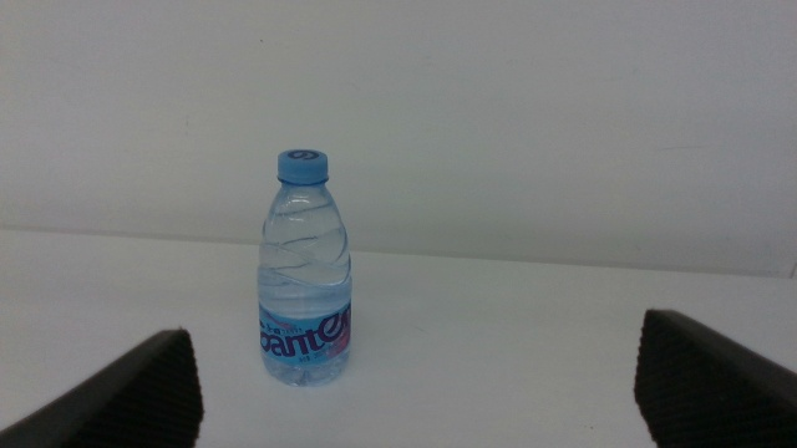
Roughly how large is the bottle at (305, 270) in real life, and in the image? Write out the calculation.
Actual size ≈ 16.6 cm
Opposite edges: (305, 149), (305, 385)
Apparent size = 385 - 149 = 236 px
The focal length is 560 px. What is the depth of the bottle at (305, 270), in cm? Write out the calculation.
Distance from the camera = focal length * actual size / apparent size = 560 * 16.6 / 236 = 39.4 cm
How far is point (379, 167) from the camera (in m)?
0.621
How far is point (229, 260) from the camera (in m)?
0.564
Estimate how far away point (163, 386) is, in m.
0.104
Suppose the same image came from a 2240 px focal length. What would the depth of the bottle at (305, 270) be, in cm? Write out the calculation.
Distance from the camera = focal length * actual size / apparent size = 2240 * 16.6 / 236 = 157.6 cm
